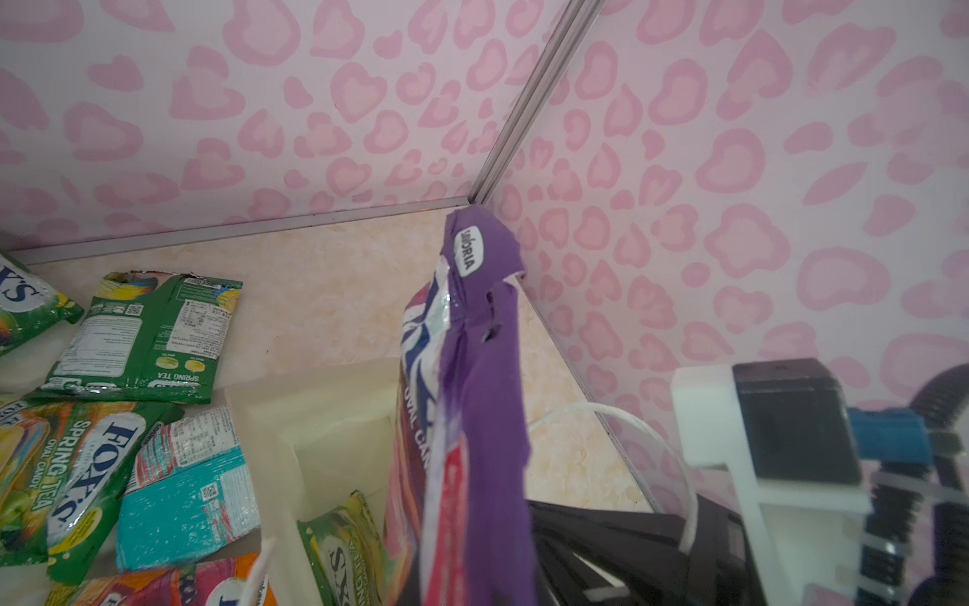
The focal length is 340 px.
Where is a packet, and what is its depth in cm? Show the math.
Pixel: (146, 346)
Endpoints: (136, 399), (146, 271)
Span in pixels = √((146 − 136)² + (399 − 271)²) = 128 px
Physical span ≈ 13.7 cm
Depth = focal length × physical span ÷ span in pixels = 340 × 13.7 ÷ 128 = 36.4 cm
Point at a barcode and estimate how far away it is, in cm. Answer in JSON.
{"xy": [210, 491], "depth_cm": 32.0}
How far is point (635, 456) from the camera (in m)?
0.64
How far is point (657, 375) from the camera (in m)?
0.57
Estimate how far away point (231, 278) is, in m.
0.45
